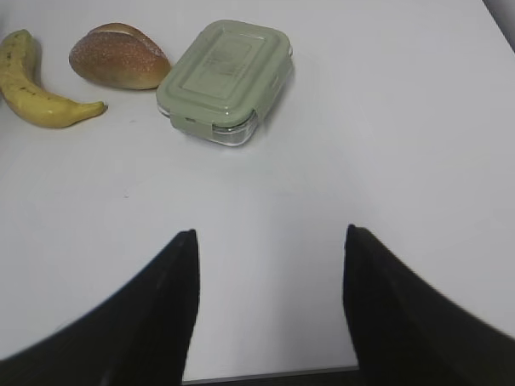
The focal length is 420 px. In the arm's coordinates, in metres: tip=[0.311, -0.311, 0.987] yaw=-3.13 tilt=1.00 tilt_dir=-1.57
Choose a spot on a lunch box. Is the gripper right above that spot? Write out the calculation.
Lunch box: at (226, 80)
Going straight down, the gripper lands at: (260, 372)
Offset right in the picture ≈ -0.034 m
Offset up in the picture ≈ 0.253 m
Picture right, in the arm's axes = (cos(yaw), sin(yaw)) = (cos(-3.13), sin(-3.13)) = (-1.000, -0.012)
Picture up, in the arm's axes = (-sin(yaw), cos(yaw)) = (0.012, -1.000)
Move = offset right × picture right + offset up × picture up = -0.034 × (-1.000, -0.012) + 0.253 × (0.012, -1.000) = (0.037, -0.253) m
New position = tip + move = (0.311, -0.311) + (0.037, -0.253) = (0.348, -0.564) m
Length of the move = √(0.037² + (-0.253)²) = 0.256 m
Lined up (within 0.02 m)? 0.256 ≥ 0.02, so no
